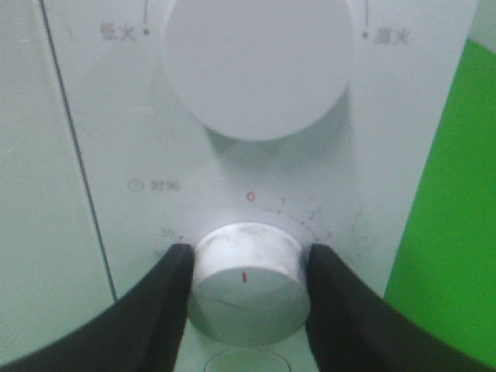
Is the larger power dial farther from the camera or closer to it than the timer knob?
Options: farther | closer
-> closer
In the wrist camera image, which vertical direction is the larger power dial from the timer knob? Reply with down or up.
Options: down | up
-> up
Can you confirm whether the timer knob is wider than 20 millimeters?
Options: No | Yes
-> Yes
